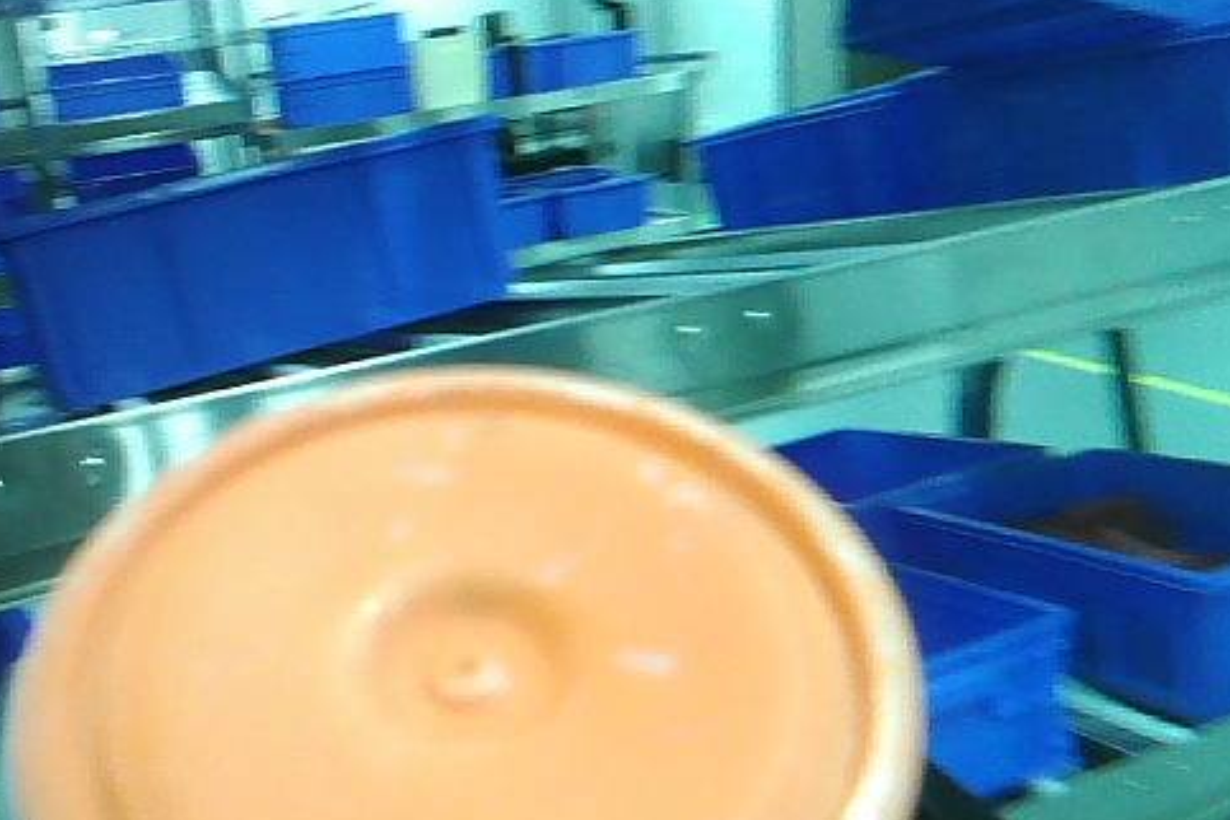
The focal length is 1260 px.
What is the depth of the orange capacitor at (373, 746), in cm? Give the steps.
Actual span ≈ 5.7 cm
Endpoints: (8, 746), (920, 746)
Apparent span = 920 − 8 = 912 px
Depth = focal length × actual span ÷ apparent span = 1260 × 5.7 ÷ 912 = 7.9 cm
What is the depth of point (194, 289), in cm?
106.3
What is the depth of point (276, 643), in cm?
8.1
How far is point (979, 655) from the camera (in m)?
1.256
